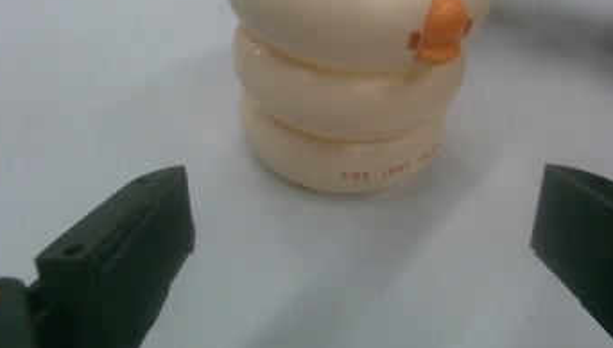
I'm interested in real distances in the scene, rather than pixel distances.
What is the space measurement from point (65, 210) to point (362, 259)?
0.425 ft

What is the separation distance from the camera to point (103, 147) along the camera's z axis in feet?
0.652

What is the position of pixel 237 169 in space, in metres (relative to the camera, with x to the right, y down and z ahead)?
(-0.034, -0.002, 0.192)

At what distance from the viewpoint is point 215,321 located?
0.143 meters

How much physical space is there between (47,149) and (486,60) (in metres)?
0.277

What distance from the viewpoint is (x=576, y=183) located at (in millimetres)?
79

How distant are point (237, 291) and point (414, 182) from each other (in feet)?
0.320

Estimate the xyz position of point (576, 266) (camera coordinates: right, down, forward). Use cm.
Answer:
(5.7, 1.9, 7.9)

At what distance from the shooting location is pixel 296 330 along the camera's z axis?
0.142m

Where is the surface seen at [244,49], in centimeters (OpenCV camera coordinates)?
(-2.4, -4.9, 15.1)

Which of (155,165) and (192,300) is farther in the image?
(155,165)

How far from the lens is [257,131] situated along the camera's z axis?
0.174 m

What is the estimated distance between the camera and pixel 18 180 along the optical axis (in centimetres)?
18.3

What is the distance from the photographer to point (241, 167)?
193 mm

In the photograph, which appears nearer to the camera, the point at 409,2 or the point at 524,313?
the point at 409,2

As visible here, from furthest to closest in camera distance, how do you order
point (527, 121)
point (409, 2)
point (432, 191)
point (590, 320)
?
point (527, 121) > point (432, 191) > point (590, 320) > point (409, 2)

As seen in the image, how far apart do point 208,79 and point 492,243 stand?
18.2 centimetres

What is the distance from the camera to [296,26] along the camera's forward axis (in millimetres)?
120

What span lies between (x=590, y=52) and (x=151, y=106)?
31.6 cm

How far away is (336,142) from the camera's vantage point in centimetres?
15.4

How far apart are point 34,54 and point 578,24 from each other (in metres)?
0.415

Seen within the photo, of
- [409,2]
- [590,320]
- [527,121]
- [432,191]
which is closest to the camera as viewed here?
[409,2]

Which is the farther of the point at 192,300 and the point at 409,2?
the point at 192,300
